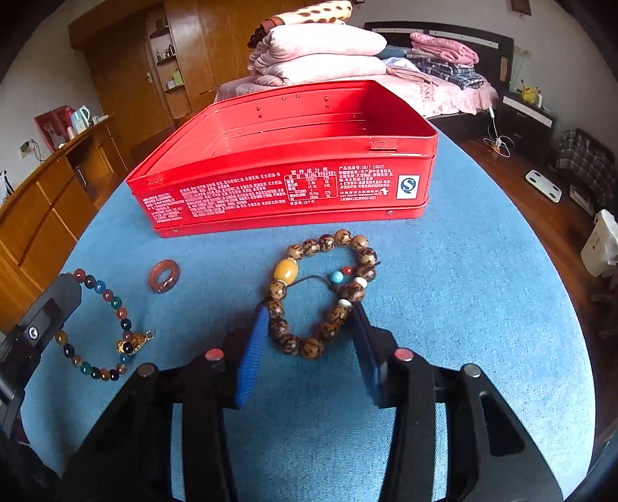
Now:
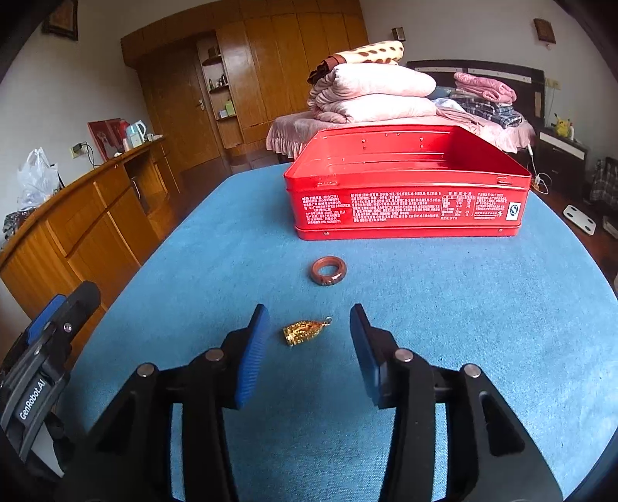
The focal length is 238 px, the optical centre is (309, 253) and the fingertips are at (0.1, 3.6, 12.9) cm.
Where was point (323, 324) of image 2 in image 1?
[147, 338]
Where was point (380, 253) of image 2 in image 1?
[220, 251]
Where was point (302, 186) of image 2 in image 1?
[138, 188]
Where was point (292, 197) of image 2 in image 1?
[138, 199]
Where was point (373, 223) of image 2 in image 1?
[213, 216]
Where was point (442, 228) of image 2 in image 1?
[297, 215]
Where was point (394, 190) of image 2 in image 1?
[222, 179]
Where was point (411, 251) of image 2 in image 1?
[254, 247]
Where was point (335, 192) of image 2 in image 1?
[166, 189]
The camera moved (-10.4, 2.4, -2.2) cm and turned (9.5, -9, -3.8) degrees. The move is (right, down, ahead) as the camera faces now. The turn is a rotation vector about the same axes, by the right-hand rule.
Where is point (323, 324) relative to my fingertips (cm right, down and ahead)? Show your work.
Same point in image 1: (147, 338)
Lens distortion: too large to triangulate
Depth by eye ~ 15.4 cm
Right of the camera ~ 1.0 cm
Down from the camera ~ 4.8 cm
From the fingertips = (right, down, depth) - fingertips = (1.0, 4.8, 15.4) - (0.1, 3.6, 12.9) = (0.9, 1.2, 2.5) cm
Between the fingers? no
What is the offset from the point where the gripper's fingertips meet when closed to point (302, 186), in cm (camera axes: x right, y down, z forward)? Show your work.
Same point in image 1: (138, 188)
Lens distortion: too large to triangulate
Depth by eye ~ 20.0 cm
Right of the camera ~ -0.6 cm
Down from the camera ~ -5.8 cm
From the fingertips = (right, down, depth) - fingertips = (-0.6, -5.8, 20.0) - (0.1, 3.6, 12.9) = (-0.7, -9.4, 7.1) cm
Between the fingers? no
